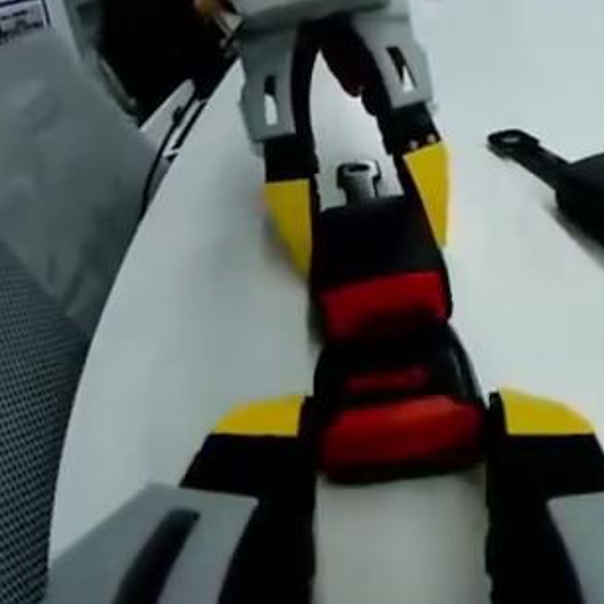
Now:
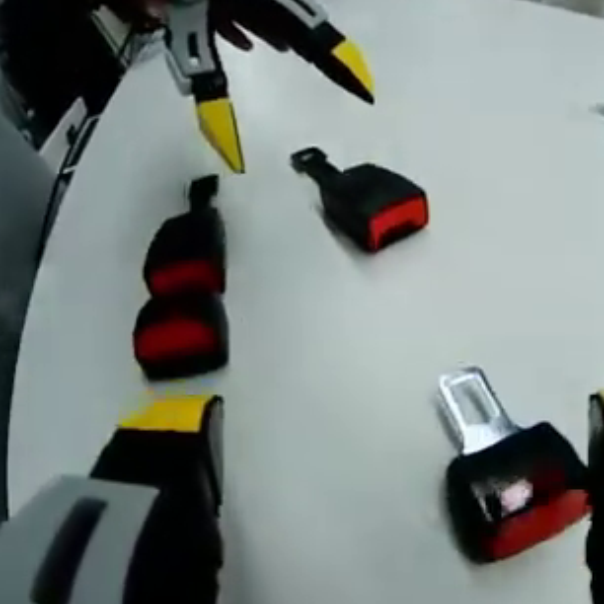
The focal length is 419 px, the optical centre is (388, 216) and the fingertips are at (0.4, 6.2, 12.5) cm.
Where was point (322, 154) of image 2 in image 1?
[532, 139]
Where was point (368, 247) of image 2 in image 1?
out of view
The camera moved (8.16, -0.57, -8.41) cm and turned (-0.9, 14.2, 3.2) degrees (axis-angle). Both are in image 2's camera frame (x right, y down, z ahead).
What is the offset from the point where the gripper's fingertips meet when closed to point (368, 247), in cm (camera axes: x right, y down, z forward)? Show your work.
Match in image 1: out of view, so can't triangulate
Depth ≈ 25.8 cm
Right of the camera = (x - centre x) × depth / focal length = (368 - 388) × 25.8 / 419 = -1.2 cm
Down from the camera = (y - centre y) × depth / focal length = (247 - 216) × 25.8 / 419 = 1.9 cm
Offset = (right, down, depth) - fingertips = (-1.2, 1.9, 25.8) - (0.4, 6.2, 12.5) = (-1.6, -4.3, 13.3) cm
Would closing now pinch that exact spot? no
